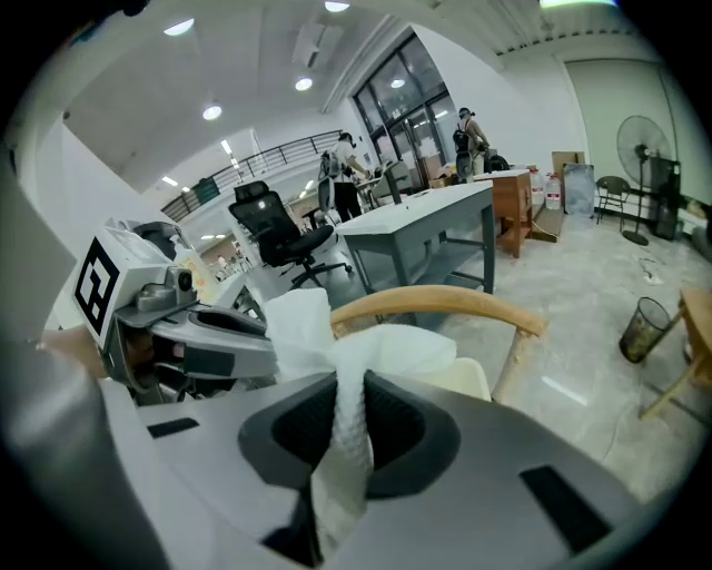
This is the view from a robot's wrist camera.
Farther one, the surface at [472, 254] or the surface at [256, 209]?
The surface at [256, 209].
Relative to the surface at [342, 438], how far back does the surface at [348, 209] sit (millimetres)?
2061 millimetres.
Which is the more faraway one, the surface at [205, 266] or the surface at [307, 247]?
The surface at [307, 247].
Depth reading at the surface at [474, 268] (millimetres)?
1226 millimetres.
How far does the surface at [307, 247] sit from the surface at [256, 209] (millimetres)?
687 millimetres.
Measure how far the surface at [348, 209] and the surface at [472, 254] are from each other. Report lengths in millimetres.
1776 millimetres.
